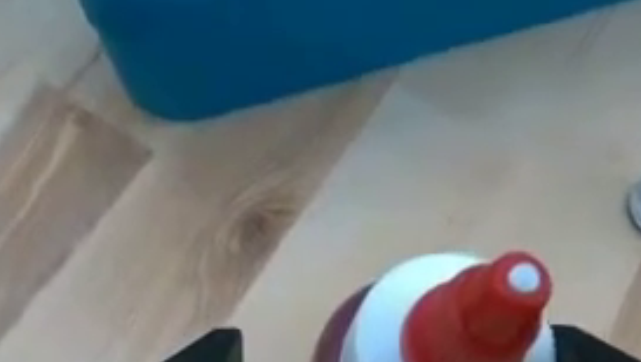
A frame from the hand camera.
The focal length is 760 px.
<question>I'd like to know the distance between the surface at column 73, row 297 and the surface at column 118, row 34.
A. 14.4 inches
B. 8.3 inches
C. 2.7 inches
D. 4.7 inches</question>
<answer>C. 2.7 inches</answer>
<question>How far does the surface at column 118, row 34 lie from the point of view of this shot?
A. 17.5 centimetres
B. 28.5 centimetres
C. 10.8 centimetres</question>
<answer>A. 17.5 centimetres</answer>
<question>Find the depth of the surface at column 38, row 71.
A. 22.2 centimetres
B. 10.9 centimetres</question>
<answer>A. 22.2 centimetres</answer>
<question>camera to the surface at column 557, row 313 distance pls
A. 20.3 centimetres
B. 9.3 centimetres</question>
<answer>A. 20.3 centimetres</answer>
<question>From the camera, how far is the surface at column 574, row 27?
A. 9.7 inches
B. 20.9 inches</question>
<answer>A. 9.7 inches</answer>
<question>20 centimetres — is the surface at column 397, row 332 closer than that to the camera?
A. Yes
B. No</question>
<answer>A. Yes</answer>
